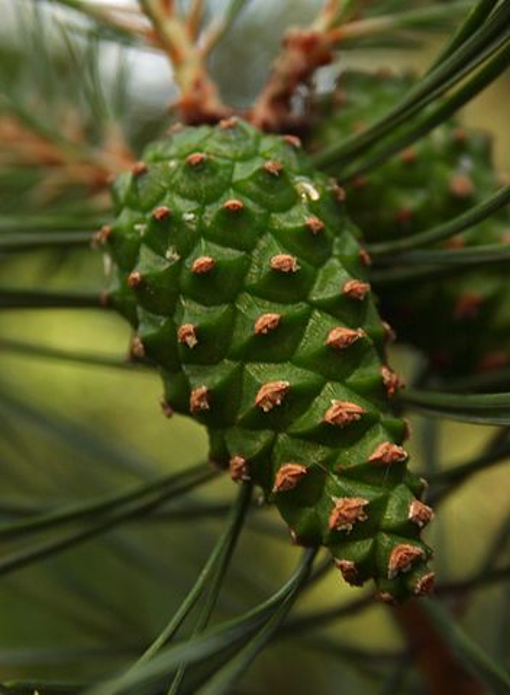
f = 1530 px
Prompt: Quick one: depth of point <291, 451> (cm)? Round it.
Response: ~12 centimetres

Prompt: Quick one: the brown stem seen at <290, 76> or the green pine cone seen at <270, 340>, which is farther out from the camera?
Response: the brown stem

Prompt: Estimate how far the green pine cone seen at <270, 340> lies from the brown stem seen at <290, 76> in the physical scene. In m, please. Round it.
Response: ~0.04 metres

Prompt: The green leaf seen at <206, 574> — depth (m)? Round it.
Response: ~0.12 metres

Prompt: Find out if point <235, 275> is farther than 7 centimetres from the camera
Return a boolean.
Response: true

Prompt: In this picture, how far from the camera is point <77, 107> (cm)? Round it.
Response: ~20 centimetres

